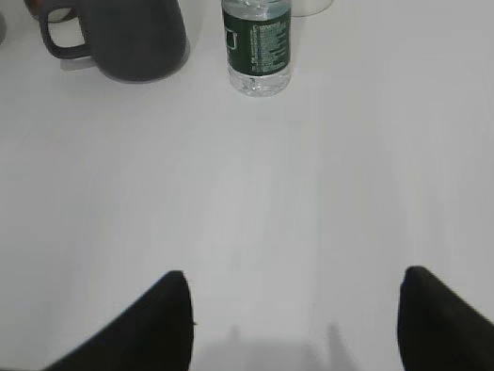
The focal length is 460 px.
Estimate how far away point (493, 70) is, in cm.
43.7
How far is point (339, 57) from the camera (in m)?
0.446
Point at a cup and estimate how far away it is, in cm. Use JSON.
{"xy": [135, 38], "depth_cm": 38.5}
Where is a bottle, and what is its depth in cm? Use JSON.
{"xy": [256, 24], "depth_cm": 35.7}
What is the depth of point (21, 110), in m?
0.391
